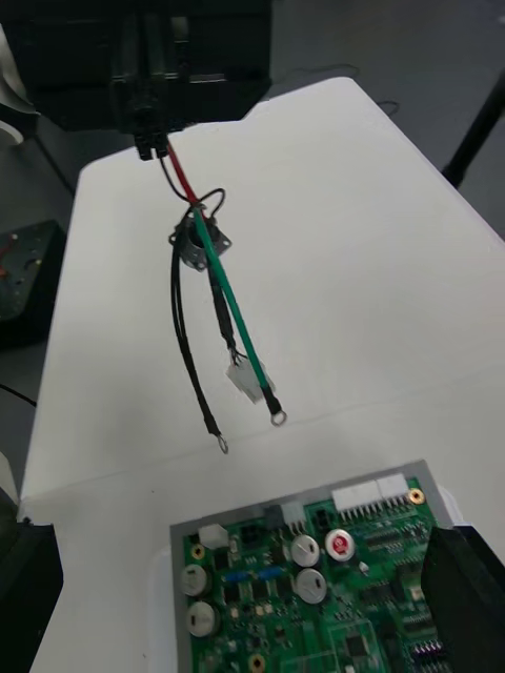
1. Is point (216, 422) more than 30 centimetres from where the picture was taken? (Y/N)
Y
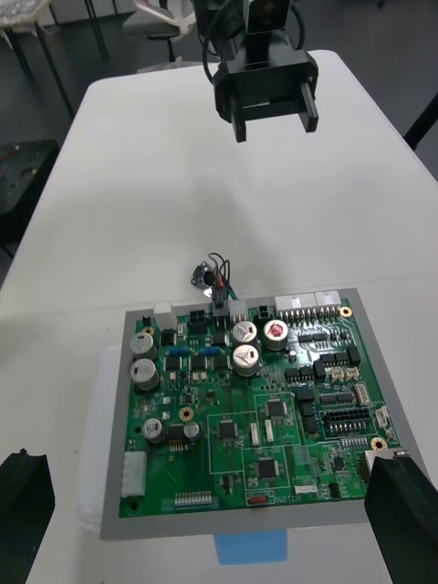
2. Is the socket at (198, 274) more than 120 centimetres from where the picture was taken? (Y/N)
N
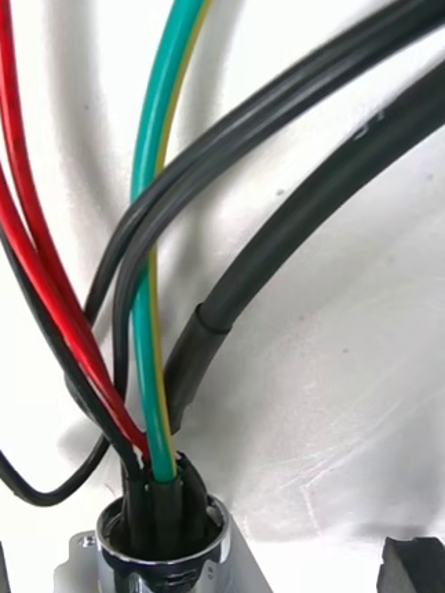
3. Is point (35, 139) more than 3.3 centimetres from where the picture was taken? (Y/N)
Y
